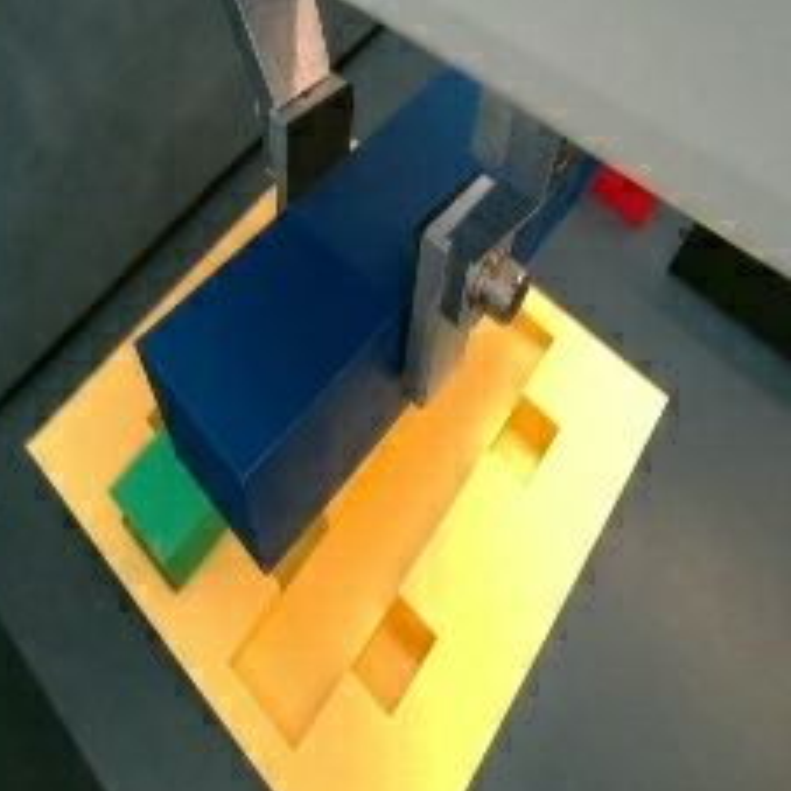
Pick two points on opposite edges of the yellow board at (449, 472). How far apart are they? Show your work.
Actual span ≈ 24.0 cm
Edge pixels: (186, 667), (611, 353)
Span in the image = √((611 − 186)² + (667 − 353)²) = 528 px
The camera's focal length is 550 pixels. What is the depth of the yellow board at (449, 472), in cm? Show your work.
Distance = focal length × actual span / span in the image = 550 × 24.0 / 528 = 25.0 cm
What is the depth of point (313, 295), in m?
0.12
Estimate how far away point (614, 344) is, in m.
0.35
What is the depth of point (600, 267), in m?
0.38
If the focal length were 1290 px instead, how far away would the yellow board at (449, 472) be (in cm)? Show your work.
Distance = focal length × actual span / span in the image = 1290 × 24.0 / 528 = 58.6 cm
